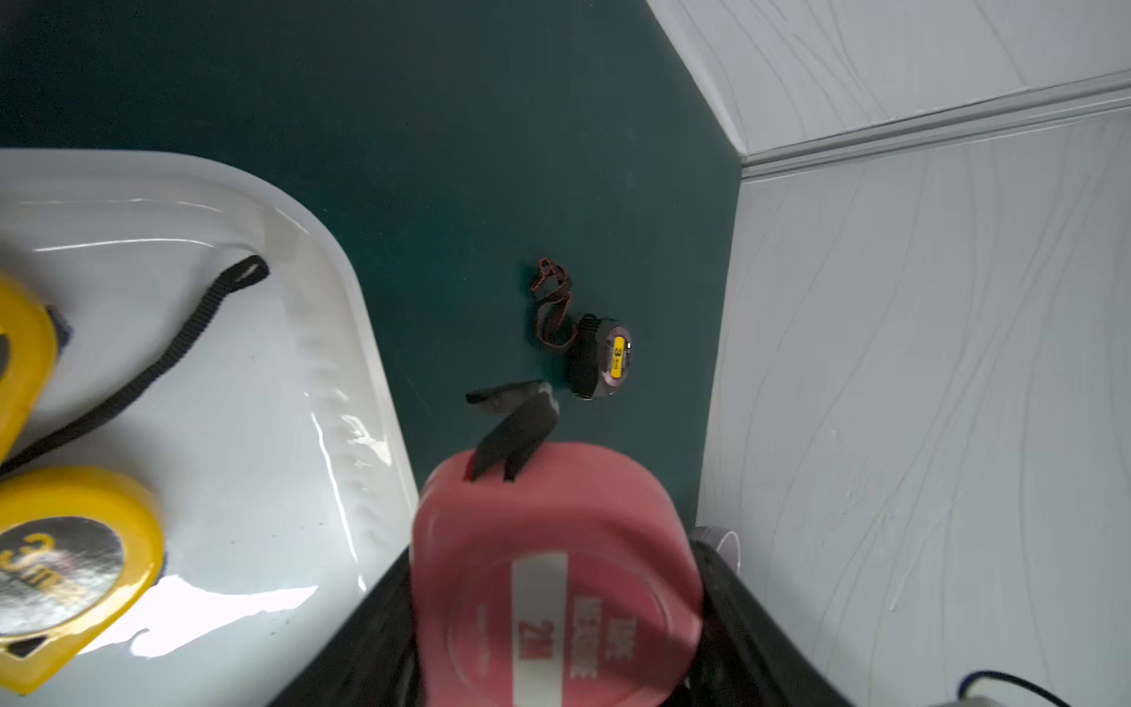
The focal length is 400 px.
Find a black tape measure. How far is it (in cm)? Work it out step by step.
Position in the image: (594, 342)
Edge pixels: (539, 266), (618, 388)
Size in the image = √((618 − 539)² + (388 − 266)²) = 145 px
True size ≈ 11.6 cm
Distance from the camera = focal length × true size / size in the image = 400 × 11.6 / 145 = 32.0 cm
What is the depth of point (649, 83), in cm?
39.9
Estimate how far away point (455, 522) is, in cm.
6.9
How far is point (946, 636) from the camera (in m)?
0.445
